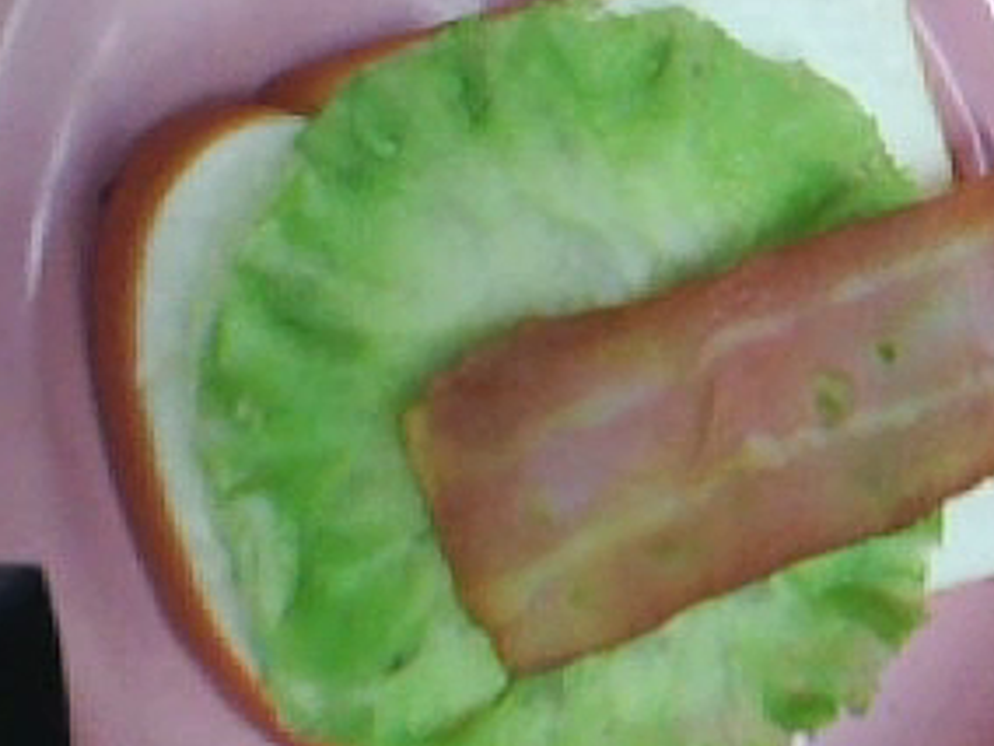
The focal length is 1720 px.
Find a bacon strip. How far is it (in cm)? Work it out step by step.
Position in the image: (631, 460)
Endpoints: (712, 279), (808, 553)
Size in pixels = sqrt((808 - 712)**2 + (553 - 279)**2) = 290 px
True size ~ 4.1 cm
Depth = focal length * true size / size in pixels = 1720 * 4.1 / 290 = 24.3 cm
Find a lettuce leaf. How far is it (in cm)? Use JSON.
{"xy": [554, 159], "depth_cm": 23.0}
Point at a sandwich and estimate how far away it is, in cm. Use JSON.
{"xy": [579, 362], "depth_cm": 22.5}
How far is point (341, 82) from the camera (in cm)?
22.1
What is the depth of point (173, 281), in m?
0.211
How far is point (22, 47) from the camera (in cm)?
21.6
